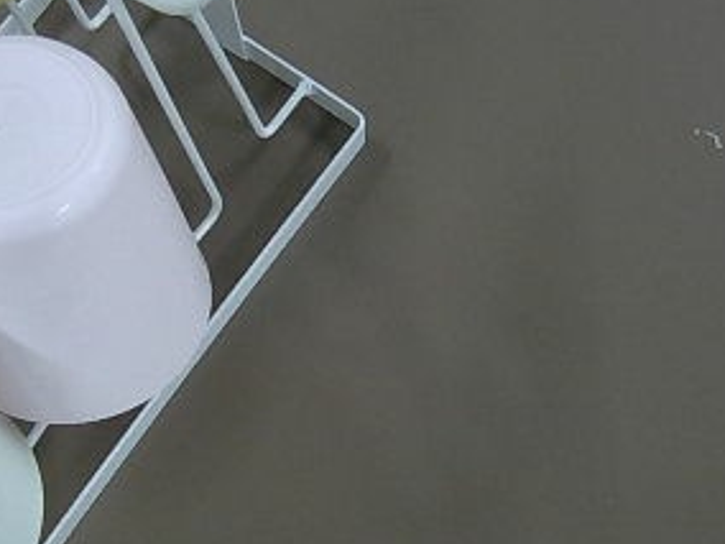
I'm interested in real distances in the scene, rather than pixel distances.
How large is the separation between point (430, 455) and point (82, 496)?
117 millimetres

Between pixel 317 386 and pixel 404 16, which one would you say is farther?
pixel 404 16

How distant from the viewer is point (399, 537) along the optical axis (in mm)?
390

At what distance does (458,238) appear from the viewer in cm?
42.3

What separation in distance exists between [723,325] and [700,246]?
30 mm

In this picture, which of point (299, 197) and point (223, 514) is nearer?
point (223, 514)

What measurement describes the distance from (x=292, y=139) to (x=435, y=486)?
135mm

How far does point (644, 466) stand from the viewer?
397 mm

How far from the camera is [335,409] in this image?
15.91 inches

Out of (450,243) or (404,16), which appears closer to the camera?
(450,243)

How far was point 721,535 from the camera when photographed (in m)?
0.390

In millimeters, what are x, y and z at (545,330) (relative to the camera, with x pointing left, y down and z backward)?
(-64, 21, -412)

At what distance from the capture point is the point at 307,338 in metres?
0.412

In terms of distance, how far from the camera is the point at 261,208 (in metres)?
0.427

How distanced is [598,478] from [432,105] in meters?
0.148

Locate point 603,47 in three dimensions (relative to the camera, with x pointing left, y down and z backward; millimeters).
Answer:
(-89, -83, -446)

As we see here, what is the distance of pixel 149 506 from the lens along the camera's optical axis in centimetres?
39.4

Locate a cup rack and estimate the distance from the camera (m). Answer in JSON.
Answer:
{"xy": [276, 236], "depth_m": 0.419}
